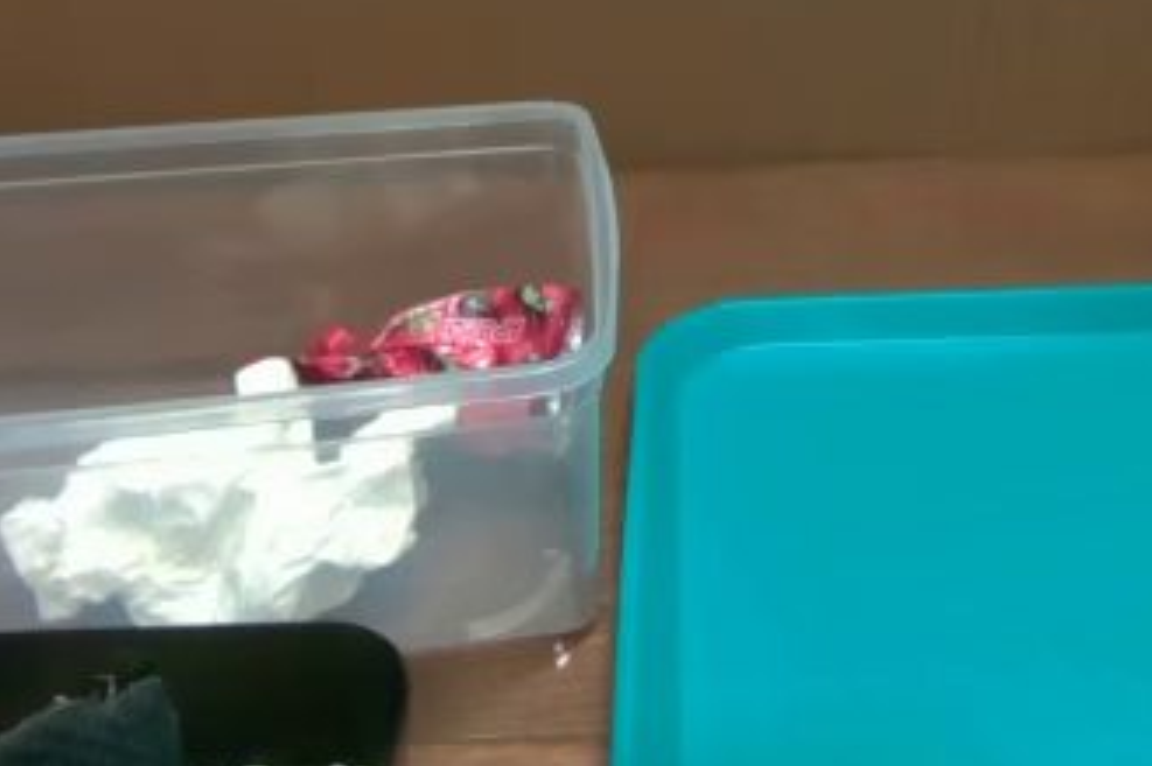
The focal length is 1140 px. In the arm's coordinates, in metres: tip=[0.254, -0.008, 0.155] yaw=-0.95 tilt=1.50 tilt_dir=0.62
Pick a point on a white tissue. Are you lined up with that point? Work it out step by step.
White tissue: at (204, 526)
Spot straight below the gripper: below the image
Gap right in the image ≈ -0.129 m
Gap up in the image ≈ 0.150 m
Image right, in the arm's axes = (cos(yaw), sin(yaw)) = (cos(-0.95), sin(-0.95)) = (0.582, -0.813)
Image up, in the arm's axes = (-sin(yaw), cos(yaw)) = (0.813, 0.582)
Move = gap right * image right + gap up * image up = -0.129 * (0.582, -0.813) + 0.150 * (0.813, 0.582) = (0.047, 0.192) m
New position = tip + move = (0.254, -0.008) + (0.047, 0.192) = (0.301, 0.184) m
Distance to move = sqrt(0.047^2 + 0.192^2) = 0.198 m
Lined up (within 0.02 m)? 0.198 >= 0.02, so no
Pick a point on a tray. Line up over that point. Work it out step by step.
Tray: at (1027, 515)
Spot straight below the gripper: below the image
Gap right in the image ≈ 0.096 m
Gap up in the image ≈ 0.219 m
Image right, in the arm's axes = (cos(yaw), sin(yaw)) = (cos(-0.95), sin(-0.95)) = (0.582, -0.813)
Image up, in the arm's axes = (-sin(yaw), cos(yaw)) = (0.813, 0.582)
Move = gap right * image right + gap up * image up = 0.096 * (0.582, -0.813) + 0.219 * (0.813, 0.582) = (0.234, 0.049) m
New position = tip + move = (0.254, -0.008) + (0.234, 0.049) = (0.488, 0.041) m
Distance to move = sqrt(0.234^2 + 0.049^2) = 0.239 m
Already lined up (within 0.02 m)? 0.239 >= 0.02, so no
